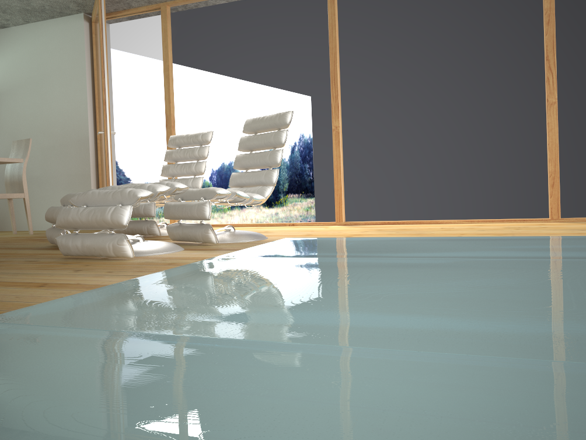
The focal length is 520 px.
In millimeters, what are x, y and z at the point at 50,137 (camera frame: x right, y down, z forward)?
(-2838, -970, 6025)

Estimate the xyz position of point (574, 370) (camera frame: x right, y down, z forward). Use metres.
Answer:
(0.50, 0.27, 0.93)

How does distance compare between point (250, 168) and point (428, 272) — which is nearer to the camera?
point (428, 272)

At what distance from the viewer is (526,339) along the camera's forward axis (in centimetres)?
113

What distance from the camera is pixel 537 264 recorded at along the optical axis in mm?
2149

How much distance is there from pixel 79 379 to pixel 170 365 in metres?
0.17

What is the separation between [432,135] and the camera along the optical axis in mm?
4689

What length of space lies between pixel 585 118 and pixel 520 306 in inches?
139

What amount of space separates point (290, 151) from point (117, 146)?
57.1 ft

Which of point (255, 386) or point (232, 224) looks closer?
point (255, 386)

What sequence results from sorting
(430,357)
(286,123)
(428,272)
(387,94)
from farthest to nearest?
(387,94), (286,123), (428,272), (430,357)

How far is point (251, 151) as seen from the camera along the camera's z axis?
422 centimetres

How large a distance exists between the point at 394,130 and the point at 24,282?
3.51m

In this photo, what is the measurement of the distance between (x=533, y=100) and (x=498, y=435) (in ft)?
14.1

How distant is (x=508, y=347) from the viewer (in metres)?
1.07

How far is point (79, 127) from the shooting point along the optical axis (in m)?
5.87

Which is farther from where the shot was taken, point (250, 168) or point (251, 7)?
point (251, 7)

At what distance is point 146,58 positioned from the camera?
72.4 ft

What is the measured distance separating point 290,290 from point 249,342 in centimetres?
62

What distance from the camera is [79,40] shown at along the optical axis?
5801 mm

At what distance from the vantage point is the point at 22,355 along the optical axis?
115cm

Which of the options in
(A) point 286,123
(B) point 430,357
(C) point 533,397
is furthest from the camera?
(A) point 286,123

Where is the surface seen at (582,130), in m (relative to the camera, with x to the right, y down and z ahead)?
(2.40, -0.75, 4.27)
